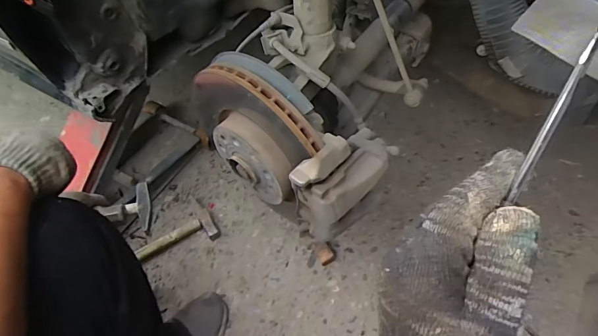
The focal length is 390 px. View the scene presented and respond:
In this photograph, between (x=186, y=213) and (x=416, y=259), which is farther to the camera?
(x=186, y=213)

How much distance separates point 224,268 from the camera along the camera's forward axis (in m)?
0.89

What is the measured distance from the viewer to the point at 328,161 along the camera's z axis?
489 mm

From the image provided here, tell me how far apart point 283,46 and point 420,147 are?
642mm

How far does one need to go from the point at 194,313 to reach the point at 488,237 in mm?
715

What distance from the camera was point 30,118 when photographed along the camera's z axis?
2.834 feet

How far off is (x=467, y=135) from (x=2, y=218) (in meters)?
1.01

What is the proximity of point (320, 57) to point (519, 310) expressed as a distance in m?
0.44

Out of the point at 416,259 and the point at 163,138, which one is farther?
the point at 163,138

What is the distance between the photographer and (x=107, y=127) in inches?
30.64

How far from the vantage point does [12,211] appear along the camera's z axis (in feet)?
1.23

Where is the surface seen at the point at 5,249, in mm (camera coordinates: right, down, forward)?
(-271, 75, 359)

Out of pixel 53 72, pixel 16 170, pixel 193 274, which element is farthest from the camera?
pixel 193 274

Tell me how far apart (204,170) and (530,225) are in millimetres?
892

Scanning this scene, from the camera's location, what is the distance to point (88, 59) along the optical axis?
619 millimetres

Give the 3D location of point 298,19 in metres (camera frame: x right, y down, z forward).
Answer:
(0.000, -0.205, 0.537)

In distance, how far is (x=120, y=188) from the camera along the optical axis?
3.073 feet

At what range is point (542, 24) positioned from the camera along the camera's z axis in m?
0.17

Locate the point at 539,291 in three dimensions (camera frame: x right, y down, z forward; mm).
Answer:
(538, 276, 868)

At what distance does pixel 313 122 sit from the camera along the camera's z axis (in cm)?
53.7

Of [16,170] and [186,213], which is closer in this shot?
[16,170]

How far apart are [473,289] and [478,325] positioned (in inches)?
0.65

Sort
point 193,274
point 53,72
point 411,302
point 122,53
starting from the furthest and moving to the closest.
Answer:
point 193,274 → point 122,53 → point 53,72 → point 411,302
